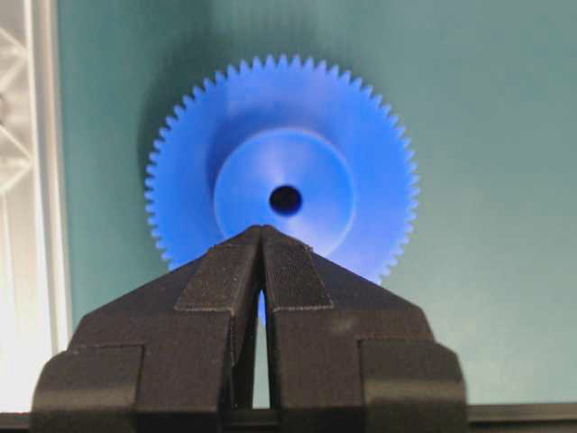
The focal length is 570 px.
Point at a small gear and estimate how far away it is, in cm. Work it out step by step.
Pixel: (280, 193)
Endpoints: (149, 157), (414, 173)
Size in pixels = sqrt((414 - 149)^2 + (173 - 157)^2) = 265 px
Actual size: about 9.9 cm
Depth = focal length * actual size / size in pixels = 570 * 9.9 / 265 = 21.3 cm
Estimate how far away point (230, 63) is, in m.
0.219
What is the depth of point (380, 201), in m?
0.215
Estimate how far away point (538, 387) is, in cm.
25.5
